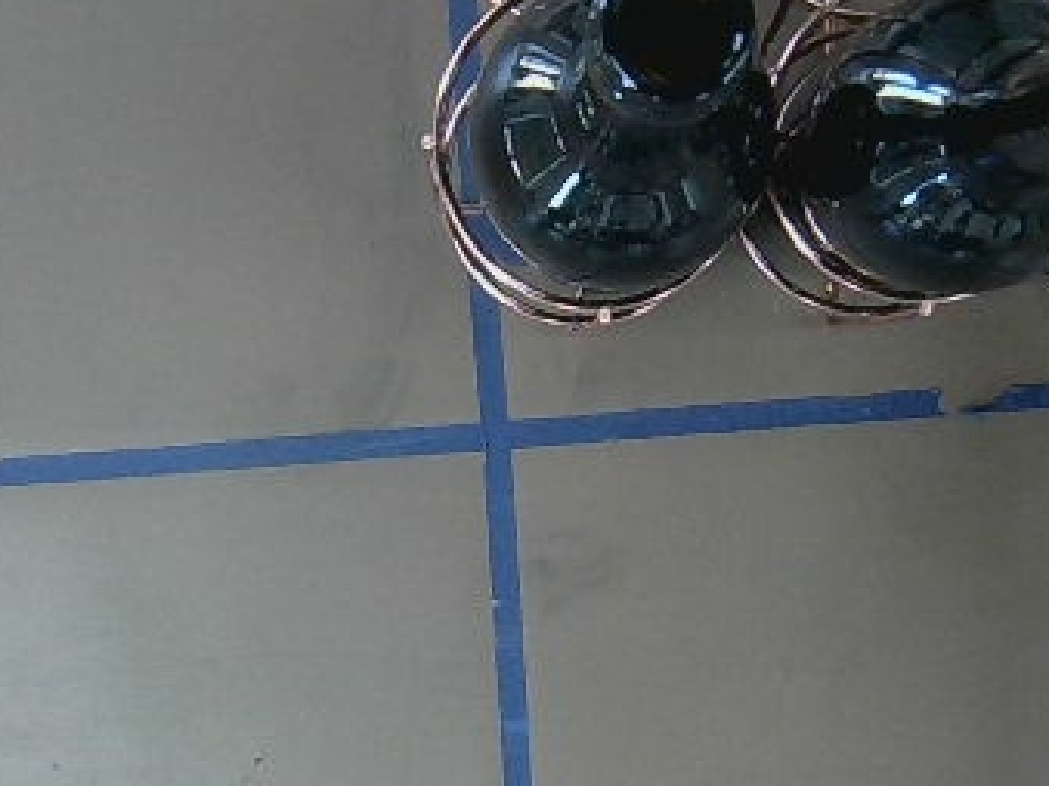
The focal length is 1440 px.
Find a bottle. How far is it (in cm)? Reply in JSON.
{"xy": [620, 122], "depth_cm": 31.5}
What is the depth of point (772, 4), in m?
0.479
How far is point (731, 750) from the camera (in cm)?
51.1
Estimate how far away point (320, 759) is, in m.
0.514
